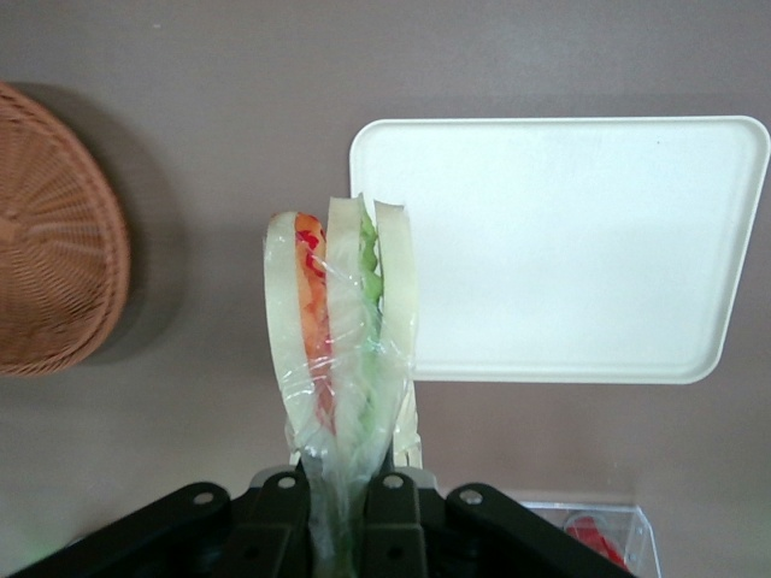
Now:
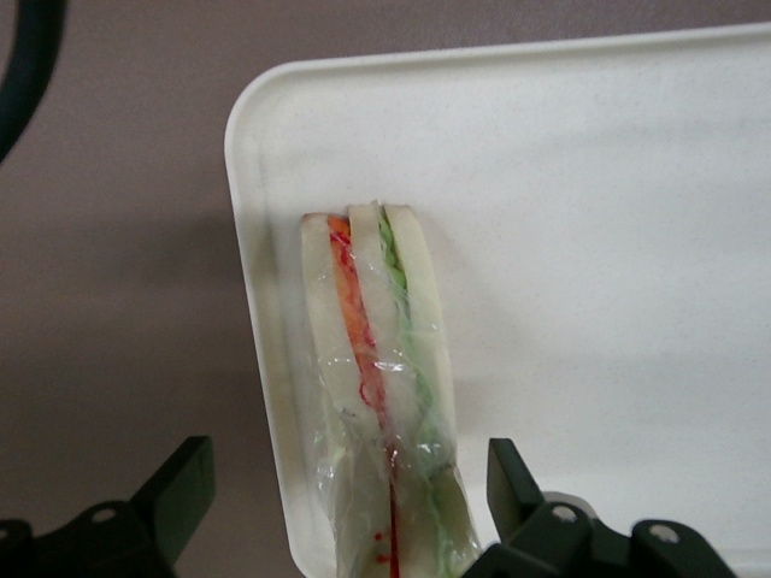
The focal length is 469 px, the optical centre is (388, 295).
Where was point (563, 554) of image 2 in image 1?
on the gripper
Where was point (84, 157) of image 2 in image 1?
[281, 152]
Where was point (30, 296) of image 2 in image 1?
[243, 216]
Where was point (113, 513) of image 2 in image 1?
on the gripper
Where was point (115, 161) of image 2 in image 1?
[295, 155]
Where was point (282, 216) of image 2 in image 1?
[370, 184]
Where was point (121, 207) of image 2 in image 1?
[294, 176]
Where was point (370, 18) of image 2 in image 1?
[416, 101]
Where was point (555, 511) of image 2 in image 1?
on the gripper
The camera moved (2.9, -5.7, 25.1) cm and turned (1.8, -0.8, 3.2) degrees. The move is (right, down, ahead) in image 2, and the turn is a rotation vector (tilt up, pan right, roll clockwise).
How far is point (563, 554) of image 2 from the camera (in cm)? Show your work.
Same point in image 1: it moves with the camera, so can't triangulate
Estimated depth ≈ 9.1 cm
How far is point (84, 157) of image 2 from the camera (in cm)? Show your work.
Same point in image 1: (281, 152)
Lens distortion: small
With the camera's turn undone = (281, 152) rotated by (-1.8, 0.8, -3.2) degrees = (281, 174)
Shift in x = 281 - 84 = 197 px
Pixels from centre = 281 - 388 = -107 px
Depth = (focal length * move right - pixels from centre * move ahead) / shift = (469 * 2.9 - (-107) * 25.1) / 197 = (1360.1 - (-2685.7)) / 197 = 4045.8 / 197 = 20.5 cm
